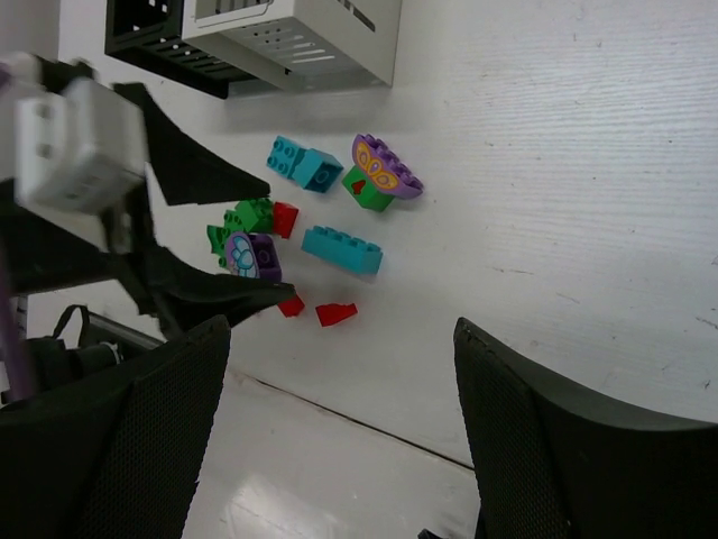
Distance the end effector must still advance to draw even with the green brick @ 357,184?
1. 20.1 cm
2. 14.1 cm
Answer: 1.
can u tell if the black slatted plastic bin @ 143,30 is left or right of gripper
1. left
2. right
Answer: 1.
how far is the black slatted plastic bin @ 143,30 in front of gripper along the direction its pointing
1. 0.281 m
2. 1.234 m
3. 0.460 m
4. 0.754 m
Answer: 1.
